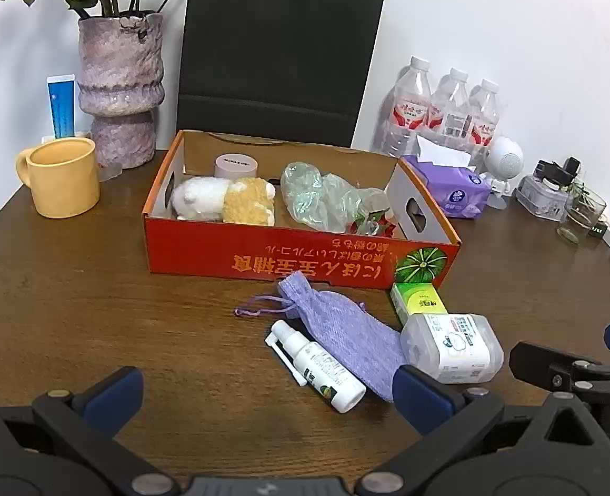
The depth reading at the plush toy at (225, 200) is 42.6 centimeters.
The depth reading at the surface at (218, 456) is 24.1 centimeters.
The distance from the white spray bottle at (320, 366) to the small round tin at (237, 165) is 29.6 centimeters.
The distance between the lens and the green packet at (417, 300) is 39.1 centimeters.
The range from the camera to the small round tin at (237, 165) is 49.1 centimeters.
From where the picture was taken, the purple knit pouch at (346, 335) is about 30.9 centimeters away.
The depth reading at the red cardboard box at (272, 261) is 38.3 centimeters.
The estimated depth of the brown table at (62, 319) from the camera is 30.5 centimeters.
